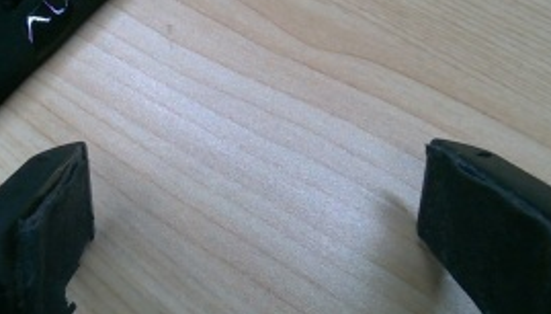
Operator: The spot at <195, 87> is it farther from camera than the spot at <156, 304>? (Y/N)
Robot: Y
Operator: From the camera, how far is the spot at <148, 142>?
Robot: 112 millimetres
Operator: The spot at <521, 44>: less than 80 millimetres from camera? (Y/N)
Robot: N
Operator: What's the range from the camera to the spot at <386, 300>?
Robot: 102 millimetres
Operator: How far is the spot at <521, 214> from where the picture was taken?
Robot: 68 millimetres
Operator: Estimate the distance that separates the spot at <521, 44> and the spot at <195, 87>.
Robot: 98 millimetres
